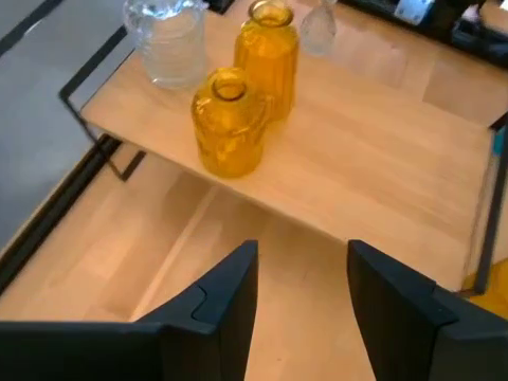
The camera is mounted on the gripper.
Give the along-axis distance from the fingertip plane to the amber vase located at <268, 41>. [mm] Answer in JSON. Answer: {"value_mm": 208}
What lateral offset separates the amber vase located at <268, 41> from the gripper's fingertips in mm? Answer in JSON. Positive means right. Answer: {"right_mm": -12}
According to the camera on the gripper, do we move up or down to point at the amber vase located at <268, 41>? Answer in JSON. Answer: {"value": "up"}
